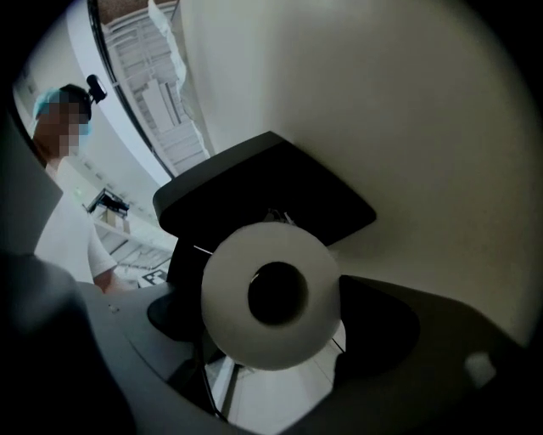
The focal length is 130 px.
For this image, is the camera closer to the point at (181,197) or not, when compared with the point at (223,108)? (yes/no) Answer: Yes.
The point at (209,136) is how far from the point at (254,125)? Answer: Approx. 0.335 m.
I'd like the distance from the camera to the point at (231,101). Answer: Approx. 0.126 m.
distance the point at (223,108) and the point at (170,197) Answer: Approx. 0.178 m.
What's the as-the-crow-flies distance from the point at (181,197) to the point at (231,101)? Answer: Approx. 0.147 m.
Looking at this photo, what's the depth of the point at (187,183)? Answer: Approx. 0.068 m.
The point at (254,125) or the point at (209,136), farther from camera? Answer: The point at (209,136).
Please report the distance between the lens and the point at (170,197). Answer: Approx. 0.063 m.
